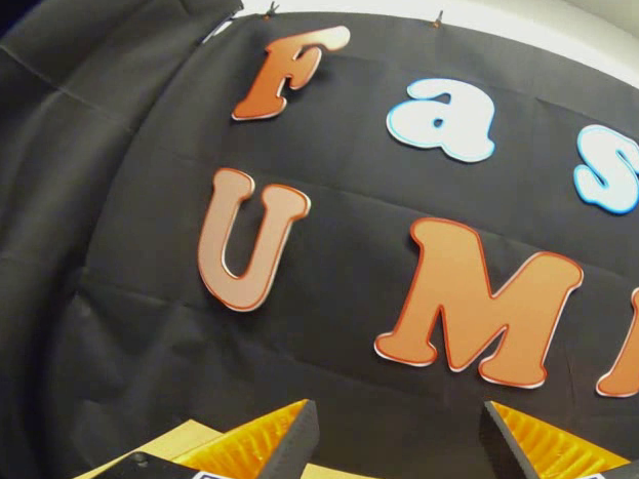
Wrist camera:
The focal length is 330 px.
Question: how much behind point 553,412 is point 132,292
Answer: The distance from the camera to point 132,292 exceeds that to point 553,412 by 0.356 meters.

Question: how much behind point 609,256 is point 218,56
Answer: The distance from the camera to point 218,56 exceeds that to point 609,256 by 0.332 meters.

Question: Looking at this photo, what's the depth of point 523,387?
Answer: Point 523,387 has a depth from the camera of 0.442 meters.

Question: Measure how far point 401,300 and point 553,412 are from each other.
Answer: Measured in 3D, the distance from point 401,300 to point 553,412 is 0.386 meters.

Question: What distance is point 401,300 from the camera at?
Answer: The camera is separated from point 401,300 by 0.553 meters.

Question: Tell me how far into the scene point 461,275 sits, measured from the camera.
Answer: Point 461,275 appears at a camera distance of 0.512 meters.

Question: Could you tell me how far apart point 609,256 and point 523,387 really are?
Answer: The distance from point 609,256 to point 523,387 is 0.328 meters.

